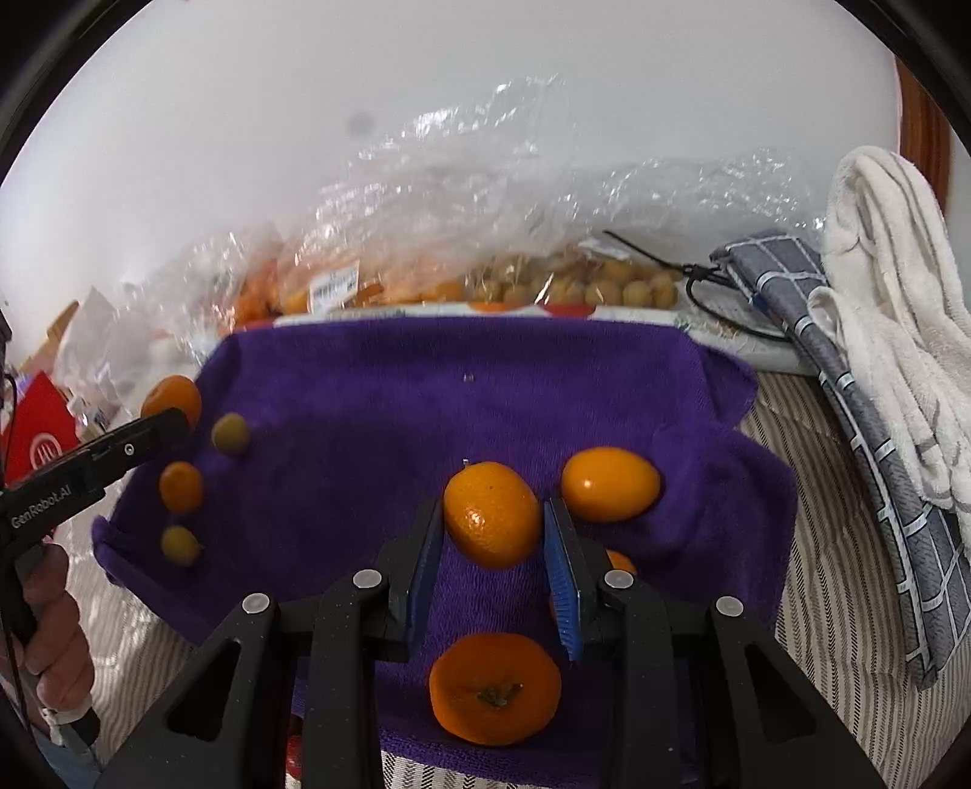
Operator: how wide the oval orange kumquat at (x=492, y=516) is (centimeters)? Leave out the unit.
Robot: 3.1
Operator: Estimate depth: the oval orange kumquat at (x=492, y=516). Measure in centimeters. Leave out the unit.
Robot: 11.2
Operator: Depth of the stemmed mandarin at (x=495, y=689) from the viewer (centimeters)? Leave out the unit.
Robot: 8.4
